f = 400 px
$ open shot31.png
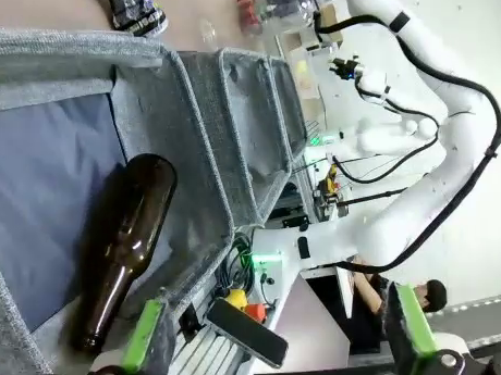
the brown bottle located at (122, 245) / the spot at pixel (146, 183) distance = 6.7 cm
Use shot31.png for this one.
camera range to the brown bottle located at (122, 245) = 31.8 cm
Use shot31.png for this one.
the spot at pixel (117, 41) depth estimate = 28.5 cm
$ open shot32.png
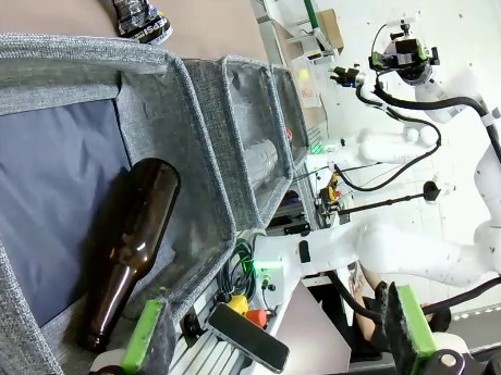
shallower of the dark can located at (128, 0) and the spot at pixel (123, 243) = The spot at pixel (123, 243)
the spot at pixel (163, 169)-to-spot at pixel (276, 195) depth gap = 24.2 cm
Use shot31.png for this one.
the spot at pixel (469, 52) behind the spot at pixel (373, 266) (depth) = 237.4 cm
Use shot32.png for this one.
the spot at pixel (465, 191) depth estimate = 363.1 cm
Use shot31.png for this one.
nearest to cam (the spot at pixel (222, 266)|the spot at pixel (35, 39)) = The spot at pixel (35, 39)
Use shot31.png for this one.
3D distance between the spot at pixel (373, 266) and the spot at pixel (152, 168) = 72.1 cm
